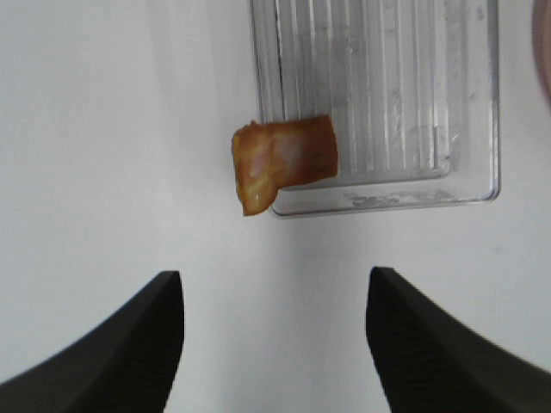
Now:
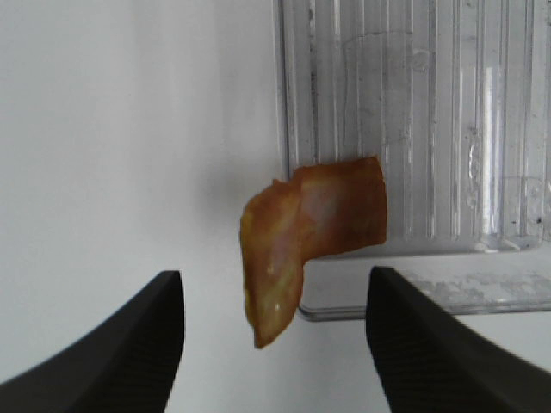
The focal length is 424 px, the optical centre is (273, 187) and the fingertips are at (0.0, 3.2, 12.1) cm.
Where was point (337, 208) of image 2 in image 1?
[301, 152]
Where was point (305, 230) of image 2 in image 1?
[278, 166]
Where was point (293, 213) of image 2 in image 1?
[266, 145]
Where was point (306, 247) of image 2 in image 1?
[280, 178]
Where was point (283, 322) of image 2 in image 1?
[261, 207]
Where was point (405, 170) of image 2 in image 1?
[349, 124]
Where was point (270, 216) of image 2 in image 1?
[250, 142]
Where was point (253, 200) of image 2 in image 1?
[239, 130]
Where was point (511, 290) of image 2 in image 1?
[419, 198]
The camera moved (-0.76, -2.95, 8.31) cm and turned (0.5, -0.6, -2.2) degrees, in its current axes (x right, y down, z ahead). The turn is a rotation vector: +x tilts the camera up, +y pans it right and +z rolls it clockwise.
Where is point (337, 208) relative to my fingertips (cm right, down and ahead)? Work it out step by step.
In image 1: (301, 152)
Lens distortion: small
Without the rotation = (301, 152) rotated by (-0.5, 0.6, 2.2) degrees = (307, 157)
Shift in y = 157 − 208 = -51 px
Pixels from centre = 157 − 187 = -30 px
Depth = (focal length × move down − pixels from centre × move ahead) ÷ shift = (424 × (-2.95) − (-30) × 8.31) ÷ (-51) = (-1250.8 − (-249.3)) ÷ (-51) = -1001.5 ÷ (-51) = 19.6 cm
Right of the camera = (x − centre x) × depth ÷ focal length = (337 − 273) × 19.6 ÷ 424 = 3.0 cm
Down from the camera = (y − centre y) × depth ÷ focal length = (208 − 187) × 19.6 ÷ 424 = 1.0 cm
From the fingertips = (right, down, depth) − fingertips = (3.0, 1.0, 19.6) − (0.0, 3.2, 12.1) = (3.0, -2.2, 7.5) cm
Between the fingers? no
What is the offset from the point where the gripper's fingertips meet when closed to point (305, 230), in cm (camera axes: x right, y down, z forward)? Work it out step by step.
In image 1: (278, 166)
Lens distortion: small
Without the rotation = (278, 166) rotated by (-0.5, 0.6, 2.2) degrees = (283, 170)
Shift in y = 170 − 230 = -60 px
Pixels from centre = 170 − 187 = -17 px
Depth = (focal length × move down − pixels from centre × move ahead) ÷ shift = (424 × (-2.95) − (-17) × 8.31) ÷ (-60) = (-1250.8 − (-141.27)) ÷ (-60) = -1109.53 ÷ (-60) = 18.5 cm
Right of the camera = (x − centre x) × depth ÷ focal length = (305 − 273) × 18.5 ÷ 424 = 1.4 cm
Down from the camera = (y − centre y) × depth ÷ focal length = (230 − 187) × 18.5 ÷ 424 = 1.9 cm
From the fingertips = (right, down, depth) − fingertips = (1.4, 1.9, 18.5) − (0.0, 3.2, 12.1) = (1.4, -1.3, 6.4) cm
Between the fingers? no
